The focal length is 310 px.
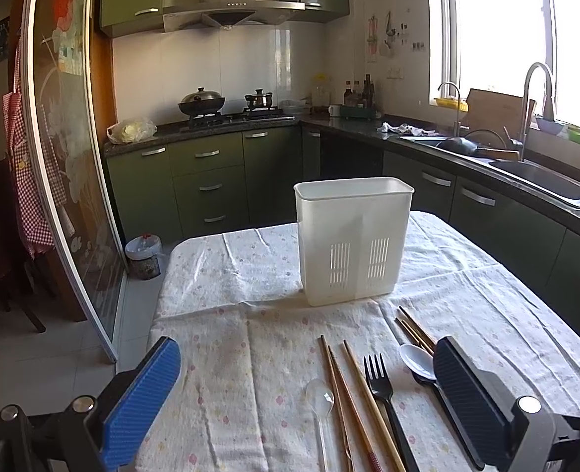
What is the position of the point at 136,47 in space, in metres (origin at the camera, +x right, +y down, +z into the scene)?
(-1.159, -1.424, 1.759)

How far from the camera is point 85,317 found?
4.521 feet

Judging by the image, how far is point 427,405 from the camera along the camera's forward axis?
25.4 cm

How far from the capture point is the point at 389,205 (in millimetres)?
352

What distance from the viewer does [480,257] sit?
1.622ft

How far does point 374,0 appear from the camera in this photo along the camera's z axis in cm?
161.7

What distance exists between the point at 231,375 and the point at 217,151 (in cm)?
170.9

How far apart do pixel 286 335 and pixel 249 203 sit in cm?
175.5

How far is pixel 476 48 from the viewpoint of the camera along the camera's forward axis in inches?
46.71

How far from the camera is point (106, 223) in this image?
1.546 meters

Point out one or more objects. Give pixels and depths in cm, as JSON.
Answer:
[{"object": "utensil holder", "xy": [354, 241], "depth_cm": 36.8}, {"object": "fork", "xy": [391, 415], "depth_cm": 24.7}, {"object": "bench", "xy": [220, 427], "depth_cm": 24.9}]

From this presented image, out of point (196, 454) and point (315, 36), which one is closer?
point (196, 454)

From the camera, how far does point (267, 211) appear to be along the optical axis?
84.47 inches

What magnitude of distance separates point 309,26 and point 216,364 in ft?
8.723

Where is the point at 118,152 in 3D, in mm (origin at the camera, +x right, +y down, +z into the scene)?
(-1031, -514, 1587)

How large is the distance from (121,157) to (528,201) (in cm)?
195.0

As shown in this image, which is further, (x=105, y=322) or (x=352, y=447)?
(x=105, y=322)

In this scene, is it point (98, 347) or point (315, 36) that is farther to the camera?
point (315, 36)
